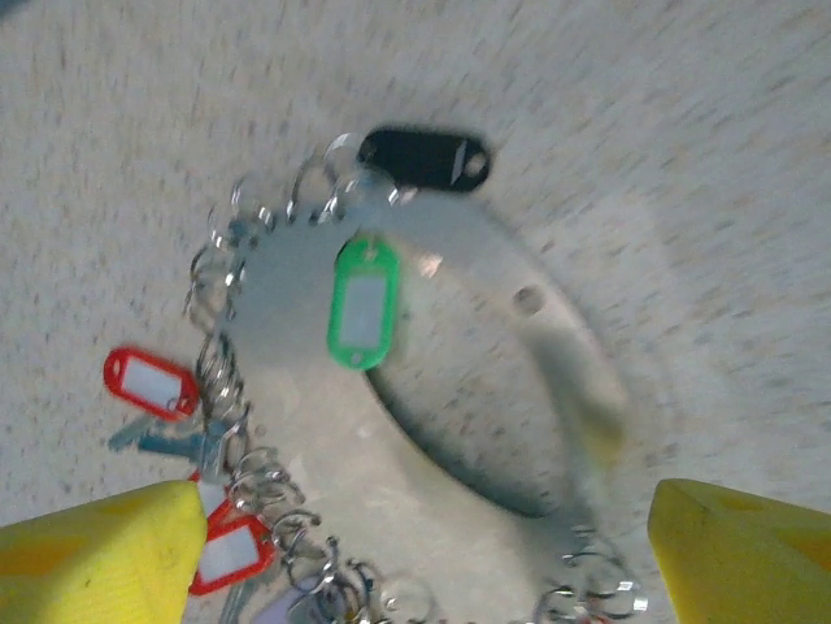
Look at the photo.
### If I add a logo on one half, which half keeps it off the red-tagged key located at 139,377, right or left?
Right

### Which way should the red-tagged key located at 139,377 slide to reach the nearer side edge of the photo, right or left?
Left

